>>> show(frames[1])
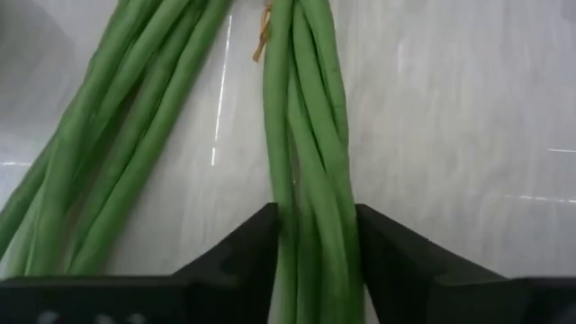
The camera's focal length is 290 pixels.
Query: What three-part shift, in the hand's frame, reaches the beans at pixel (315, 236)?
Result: left by 0.001 m, then down by 0.005 m, then back by 0.007 m
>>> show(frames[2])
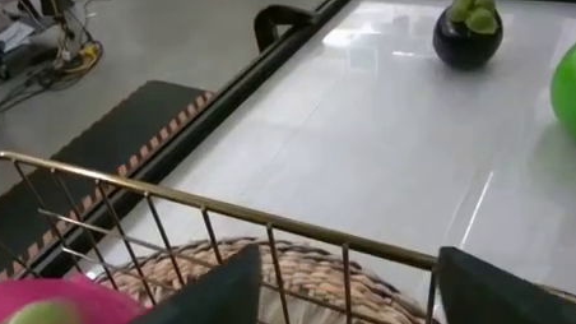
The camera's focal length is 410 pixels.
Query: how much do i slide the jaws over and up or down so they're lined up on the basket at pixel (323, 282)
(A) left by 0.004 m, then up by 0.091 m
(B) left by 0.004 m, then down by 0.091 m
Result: (B)
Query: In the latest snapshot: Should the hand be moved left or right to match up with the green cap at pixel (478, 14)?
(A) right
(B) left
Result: (A)
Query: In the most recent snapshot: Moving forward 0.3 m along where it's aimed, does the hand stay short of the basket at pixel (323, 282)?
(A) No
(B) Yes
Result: (A)
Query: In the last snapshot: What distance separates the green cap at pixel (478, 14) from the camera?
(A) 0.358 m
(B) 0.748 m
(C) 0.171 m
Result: (A)
